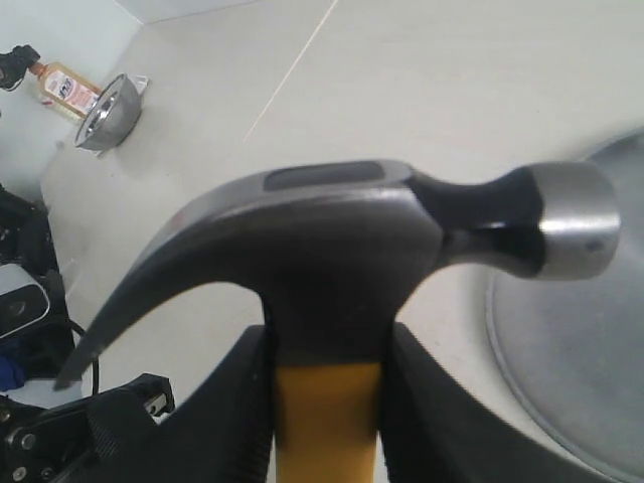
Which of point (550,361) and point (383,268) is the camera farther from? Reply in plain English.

Comparing point (550,361) with point (383,268), the object at greater depth is point (550,361).

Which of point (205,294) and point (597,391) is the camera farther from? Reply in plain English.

Comparing point (205,294) with point (597,391), the object at greater depth is point (205,294).

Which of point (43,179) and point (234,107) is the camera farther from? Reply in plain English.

Comparing point (43,179) with point (234,107), the object at greater depth is point (43,179).

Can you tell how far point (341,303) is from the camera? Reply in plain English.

The range from the camera to point (341,303) is 0.089m.

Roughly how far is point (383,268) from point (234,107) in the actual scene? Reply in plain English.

Measured point to point, point (383,268) and point (234,107) are 0.817m apart.

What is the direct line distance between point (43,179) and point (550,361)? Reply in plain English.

The actual distance between point (43,179) and point (550,361) is close to 1.971m.

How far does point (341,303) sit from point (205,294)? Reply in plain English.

In the real scene, point (205,294) and point (341,303) are separated by 0.555m, point to point.

